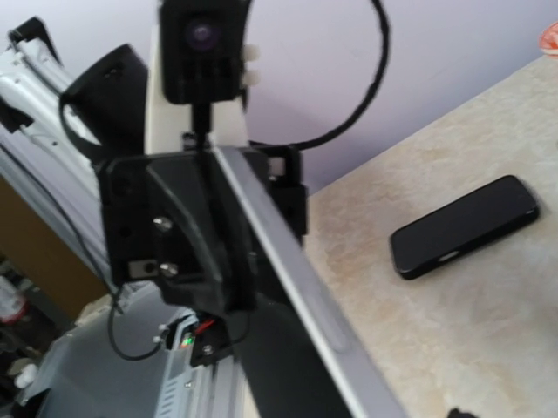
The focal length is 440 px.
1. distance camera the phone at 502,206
The phone at 502,206 sits about 15.8 inches away.
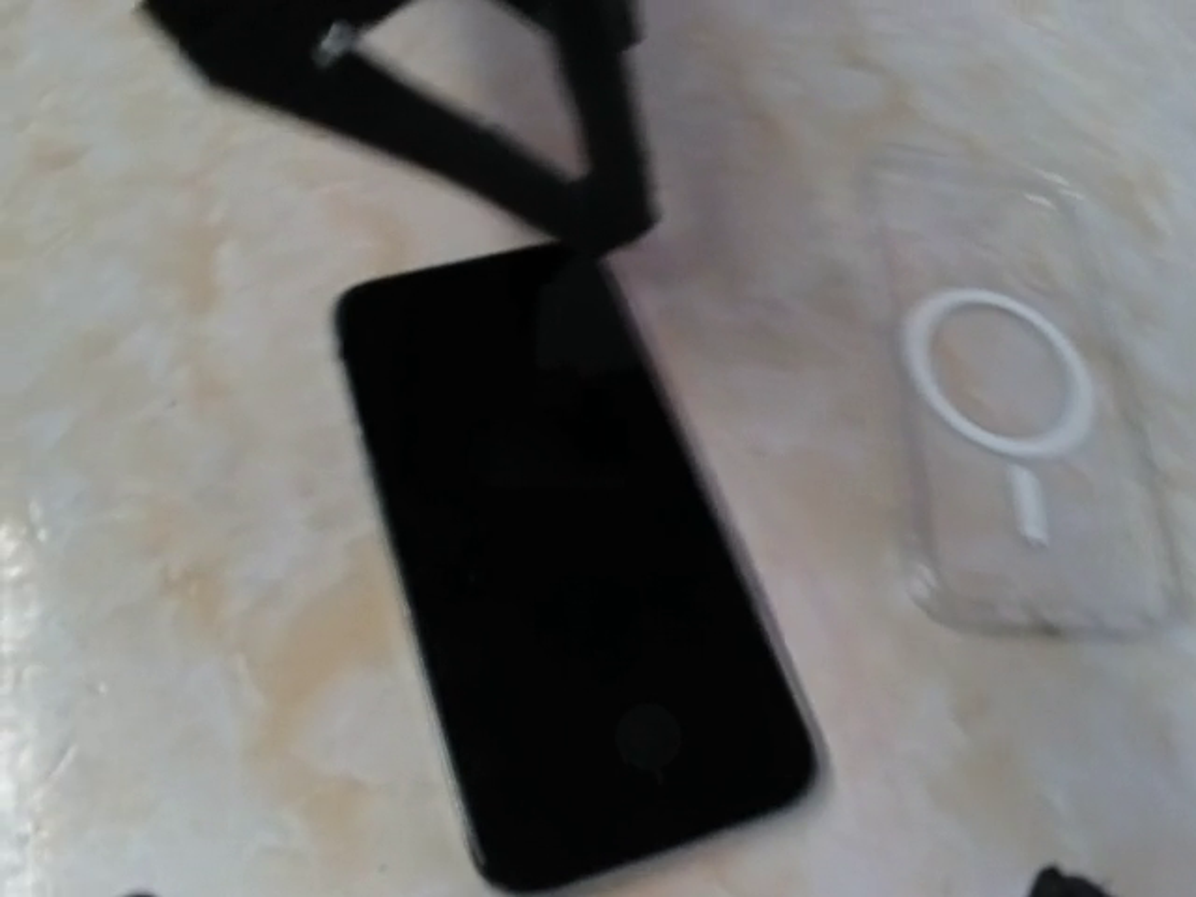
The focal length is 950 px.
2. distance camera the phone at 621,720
The phone at 621,720 sits about 7.2 inches away.
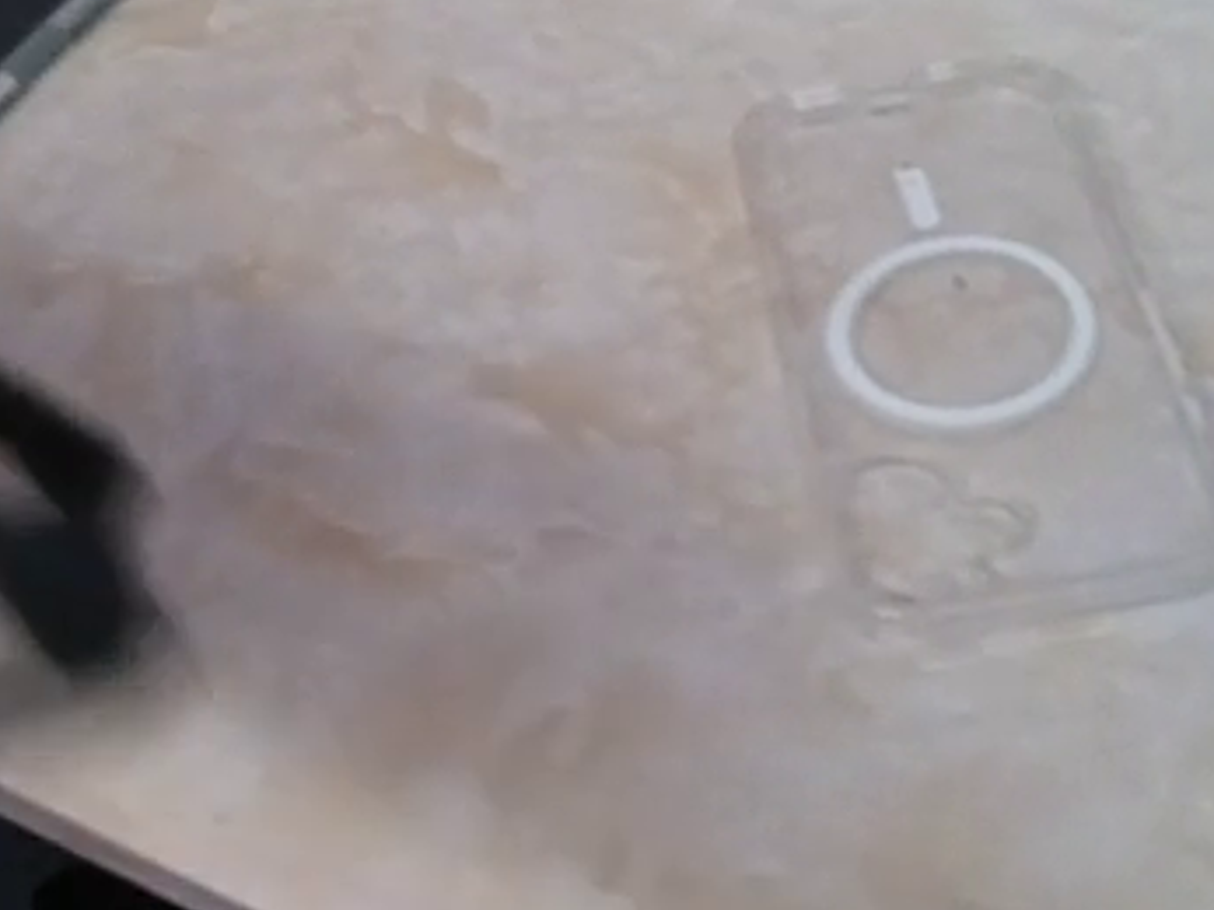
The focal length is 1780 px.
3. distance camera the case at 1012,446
The case at 1012,446 sits about 13.2 inches away.
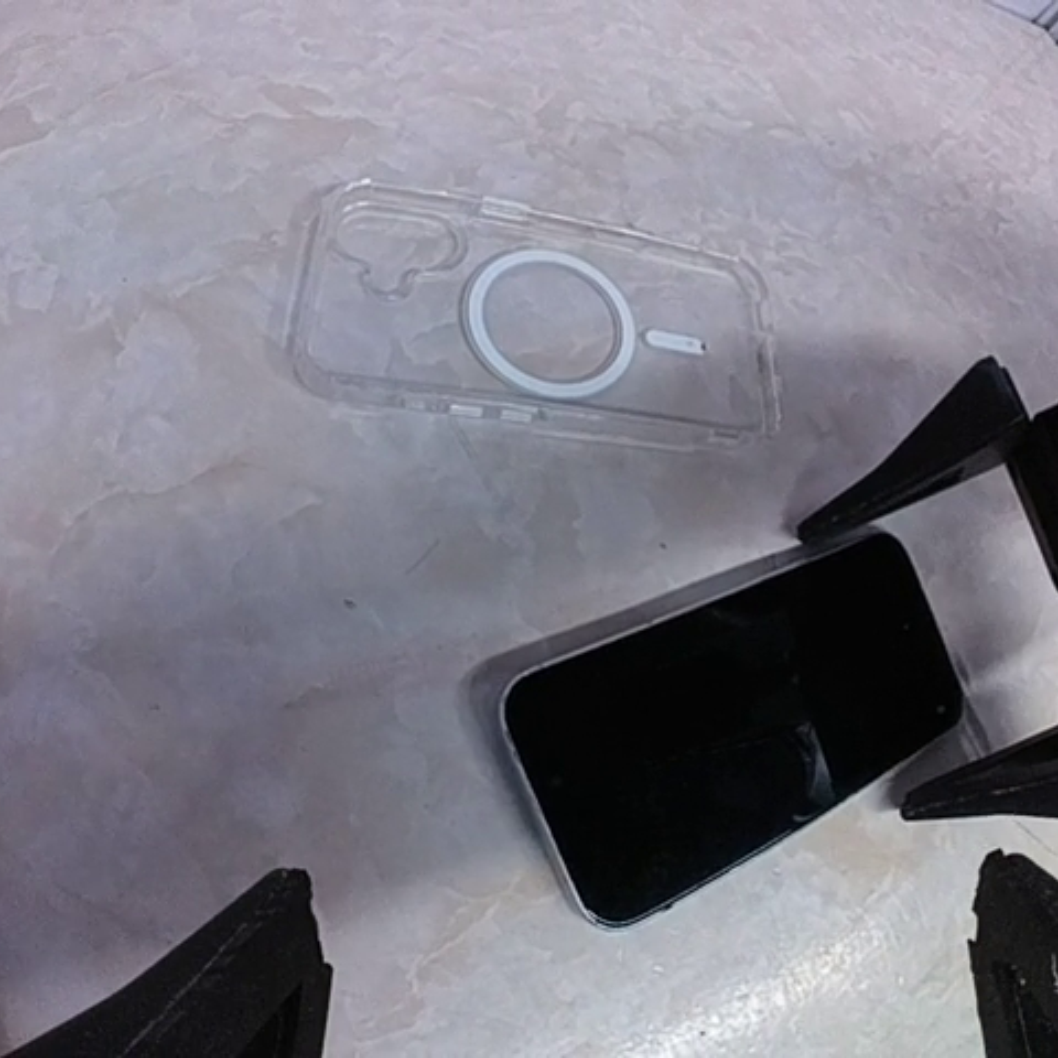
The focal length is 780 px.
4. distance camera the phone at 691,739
The phone at 691,739 sits about 7.9 inches away.
